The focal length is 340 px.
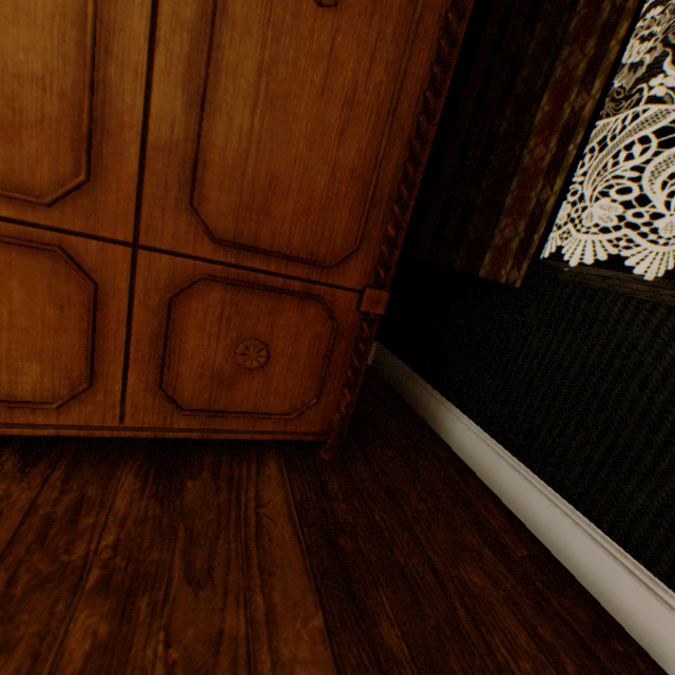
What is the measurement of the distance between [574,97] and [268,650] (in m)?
1.63

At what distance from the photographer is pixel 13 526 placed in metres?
0.71

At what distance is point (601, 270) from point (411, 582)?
1126mm

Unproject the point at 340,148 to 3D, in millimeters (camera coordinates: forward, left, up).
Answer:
(868, -7, 487)

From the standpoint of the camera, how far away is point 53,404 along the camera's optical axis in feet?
2.81

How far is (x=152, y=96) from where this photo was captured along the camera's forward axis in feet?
2.36

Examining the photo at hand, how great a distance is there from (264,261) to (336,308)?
25 centimetres

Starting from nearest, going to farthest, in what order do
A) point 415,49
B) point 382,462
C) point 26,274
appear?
point 26,274 < point 415,49 < point 382,462

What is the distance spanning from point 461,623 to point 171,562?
65 cm

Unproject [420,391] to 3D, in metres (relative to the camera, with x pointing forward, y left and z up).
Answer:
(1.72, -0.42, -0.28)

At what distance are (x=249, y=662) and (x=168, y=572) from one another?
240 millimetres

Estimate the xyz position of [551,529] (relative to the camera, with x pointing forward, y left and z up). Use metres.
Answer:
(1.04, -0.66, -0.59)

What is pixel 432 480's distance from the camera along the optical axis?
1.22 metres

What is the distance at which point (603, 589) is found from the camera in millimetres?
891

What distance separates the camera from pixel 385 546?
896 mm

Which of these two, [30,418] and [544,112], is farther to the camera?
[544,112]

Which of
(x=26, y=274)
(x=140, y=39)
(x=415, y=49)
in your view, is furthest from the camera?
(x=415, y=49)

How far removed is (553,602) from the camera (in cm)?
86

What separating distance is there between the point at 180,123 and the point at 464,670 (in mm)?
1282

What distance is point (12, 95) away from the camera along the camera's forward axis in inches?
25.7

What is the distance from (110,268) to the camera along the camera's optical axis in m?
0.80

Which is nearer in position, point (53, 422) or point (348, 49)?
point (348, 49)

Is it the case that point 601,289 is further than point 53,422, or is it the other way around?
point 601,289
